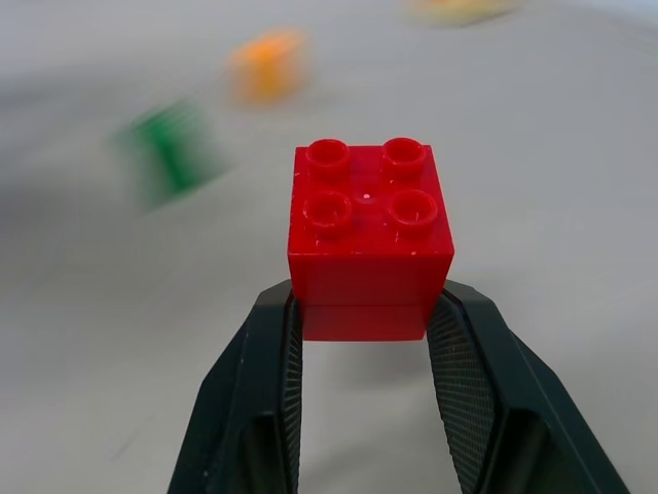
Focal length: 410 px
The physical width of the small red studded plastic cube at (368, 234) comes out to 0.030 meters.
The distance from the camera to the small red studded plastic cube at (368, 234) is 0.077 meters.
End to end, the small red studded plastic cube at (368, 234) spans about 0.046 meters.
